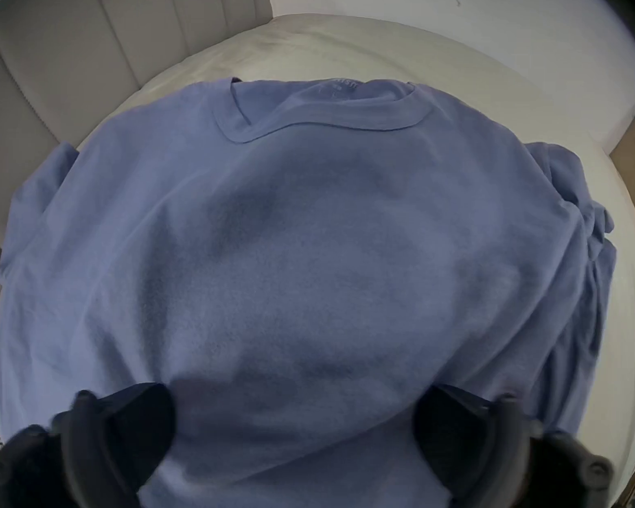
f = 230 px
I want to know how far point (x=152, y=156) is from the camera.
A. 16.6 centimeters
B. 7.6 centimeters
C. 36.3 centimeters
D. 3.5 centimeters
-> A
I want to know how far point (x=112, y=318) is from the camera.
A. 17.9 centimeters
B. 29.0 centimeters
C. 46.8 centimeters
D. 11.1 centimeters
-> D
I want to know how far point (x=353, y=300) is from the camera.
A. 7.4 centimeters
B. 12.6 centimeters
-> B
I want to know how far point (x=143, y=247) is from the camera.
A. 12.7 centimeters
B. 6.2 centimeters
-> A
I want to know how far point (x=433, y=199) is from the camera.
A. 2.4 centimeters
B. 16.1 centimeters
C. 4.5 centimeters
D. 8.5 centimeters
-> B
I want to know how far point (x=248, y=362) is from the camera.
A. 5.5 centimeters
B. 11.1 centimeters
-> B
